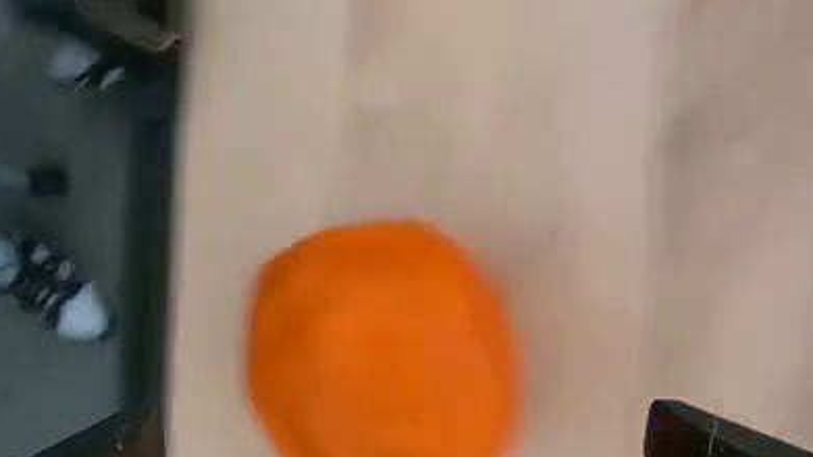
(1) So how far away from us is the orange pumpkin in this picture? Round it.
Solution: 15 cm
